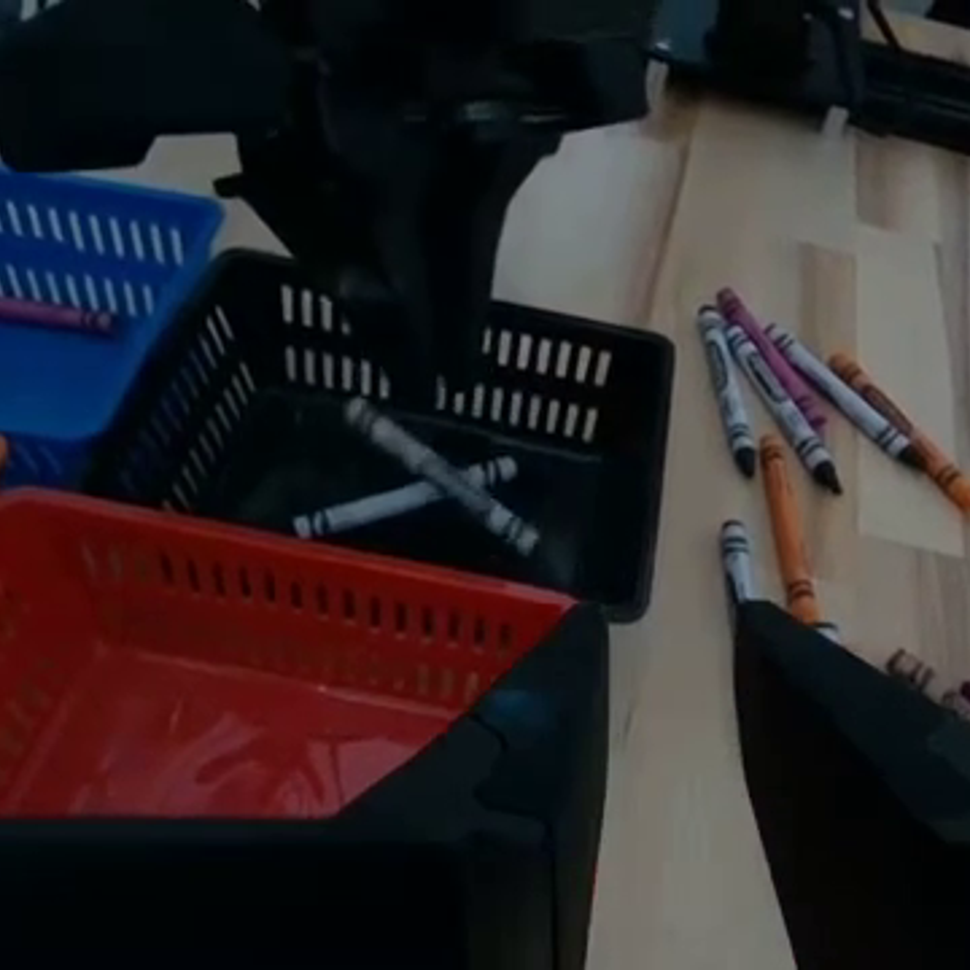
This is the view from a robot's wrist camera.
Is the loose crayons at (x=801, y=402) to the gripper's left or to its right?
right
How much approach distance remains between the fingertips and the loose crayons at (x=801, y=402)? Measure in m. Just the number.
0.252
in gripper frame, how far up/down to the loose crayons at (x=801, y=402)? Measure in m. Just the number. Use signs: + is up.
-0.037
